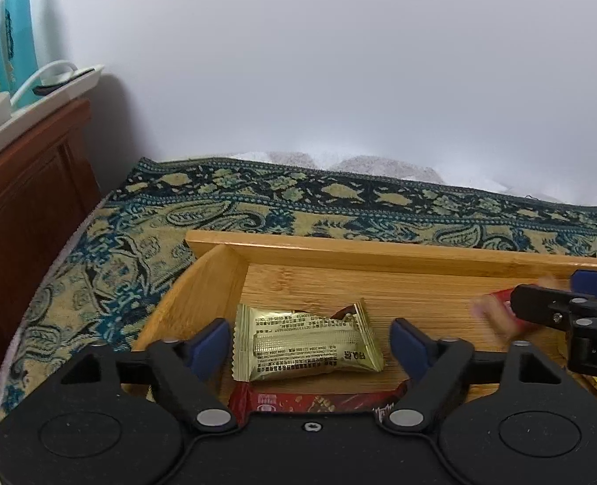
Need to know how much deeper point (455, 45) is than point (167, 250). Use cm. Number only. 4.0
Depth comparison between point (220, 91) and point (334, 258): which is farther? point (220, 91)
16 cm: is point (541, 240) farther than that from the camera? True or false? true
